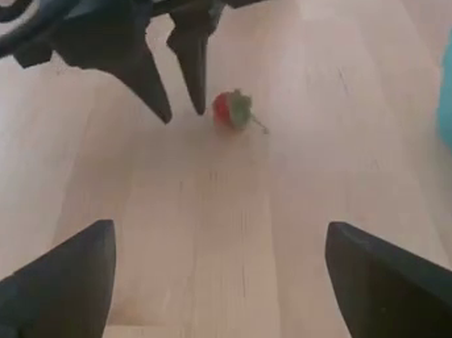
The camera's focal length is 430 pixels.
What side-to-side motion aligns the claw with the strawberry at 229,107? I need it in cm. Answer: 2.1 cm to the right, more or less.
